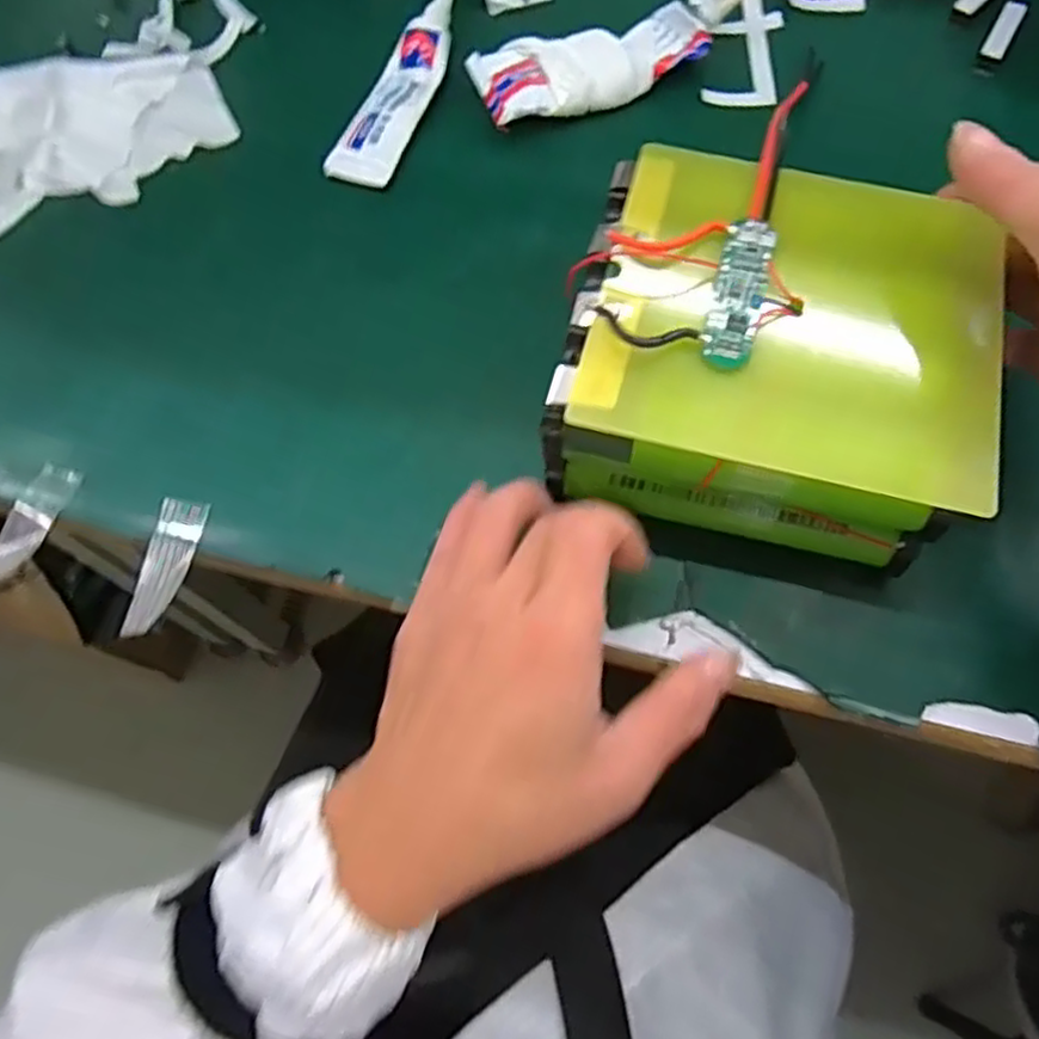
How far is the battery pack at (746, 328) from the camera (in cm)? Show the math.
Endpoints: (806, 77), (806, 555)
Physical size: about 18.5 cm
Size in pixels = 555 - 77 = 478 px
Focal length: about 800 px
Distance = focal length * physical size / size in pixels = 800 * 18.5 / 478 = 31.0 cm
